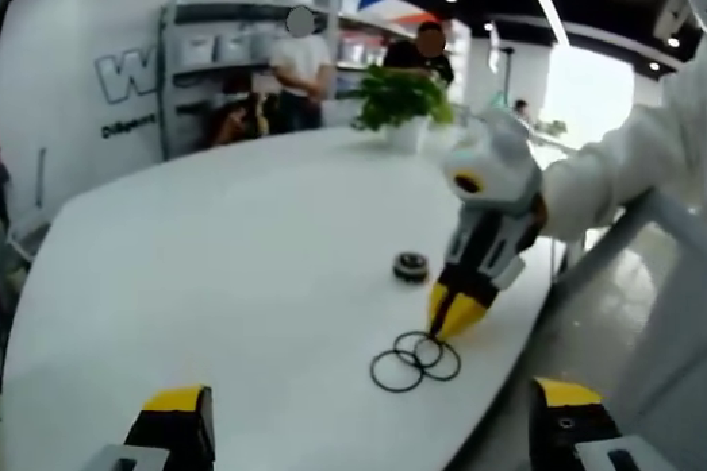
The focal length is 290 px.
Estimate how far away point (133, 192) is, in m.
0.60
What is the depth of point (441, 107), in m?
0.82
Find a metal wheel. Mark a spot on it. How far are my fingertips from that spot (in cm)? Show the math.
Where the fingertips would meet: pixel (372, 389), depth ≈ 11.6 cm
Metal wheel: pixel (410, 269), depth ≈ 32.0 cm
Ahead = object depth − fingertip depth = 32.0 − 11.6 = 20.4 cm
Right of the fingertips ≈ 4.8 cm
Down from the fingertips ≈ -4.2 cm
Straight-line distance = √(ahead² + right² + down²) = √(20.4² + 4.8² + (-4.2)²) = 21.4 cm
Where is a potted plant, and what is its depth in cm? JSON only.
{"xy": [396, 99], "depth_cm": 80.3}
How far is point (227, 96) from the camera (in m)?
1.44
